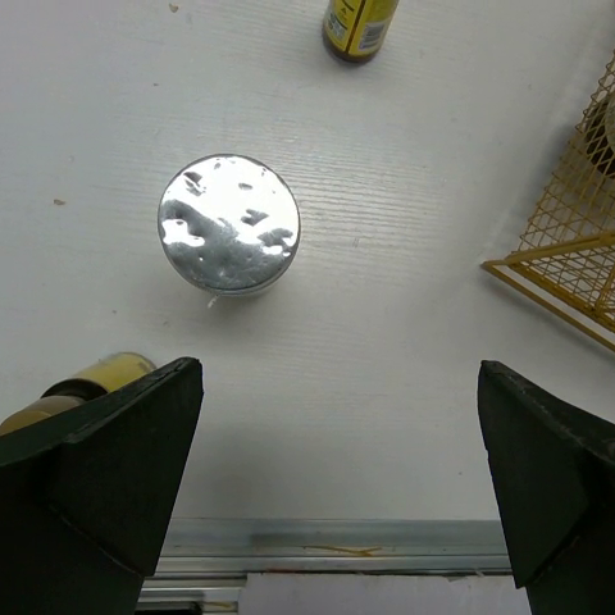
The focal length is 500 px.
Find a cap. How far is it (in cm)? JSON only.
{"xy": [227, 212], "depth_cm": 20.3}
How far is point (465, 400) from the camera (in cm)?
38.2
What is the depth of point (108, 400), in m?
0.106
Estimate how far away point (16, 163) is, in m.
0.321
